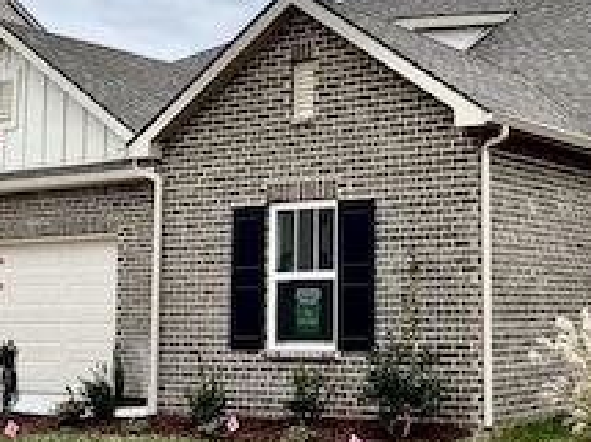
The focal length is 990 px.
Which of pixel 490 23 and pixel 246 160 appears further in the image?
pixel 490 23

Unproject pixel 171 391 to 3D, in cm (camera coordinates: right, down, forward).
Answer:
(-147, 206, 1197)

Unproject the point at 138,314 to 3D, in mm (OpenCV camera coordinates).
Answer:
(-2038, 1240, 13156)

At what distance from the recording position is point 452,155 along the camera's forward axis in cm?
1026

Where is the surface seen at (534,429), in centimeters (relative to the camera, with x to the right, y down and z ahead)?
(245, 213, 987)

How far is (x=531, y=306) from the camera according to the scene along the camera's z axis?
10.6 meters

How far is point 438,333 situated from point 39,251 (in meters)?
7.04

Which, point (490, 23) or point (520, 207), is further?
point (490, 23)

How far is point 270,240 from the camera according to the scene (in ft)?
37.5

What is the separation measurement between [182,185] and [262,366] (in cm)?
254

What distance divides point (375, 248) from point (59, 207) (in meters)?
5.57

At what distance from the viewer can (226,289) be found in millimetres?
11627

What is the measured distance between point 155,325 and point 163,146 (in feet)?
7.28

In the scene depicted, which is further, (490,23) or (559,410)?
(490,23)

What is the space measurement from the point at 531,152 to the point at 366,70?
6.66ft

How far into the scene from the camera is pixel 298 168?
1135 centimetres

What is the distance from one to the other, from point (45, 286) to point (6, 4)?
12.1m

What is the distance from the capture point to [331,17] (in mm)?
11100

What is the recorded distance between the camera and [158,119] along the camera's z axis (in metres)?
12.2

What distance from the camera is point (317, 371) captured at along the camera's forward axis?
35.4ft

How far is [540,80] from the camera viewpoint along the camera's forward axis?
13.6 meters
